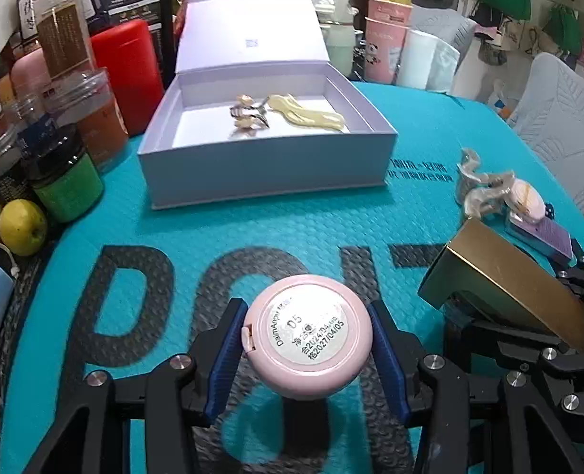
Work out how far the round pink compact located at (308, 336) is from the camera's viewpoint.
=> 3.9 inches
Please identify which of the open lilac box located at (267, 165) and the small metal clip located at (248, 116) is nearest the camera.
=> the open lilac box
Which one is more in the foreground, the pale yellow hair clip located at (310, 114) or the tabletop located at (82, 384)?
=> the tabletop
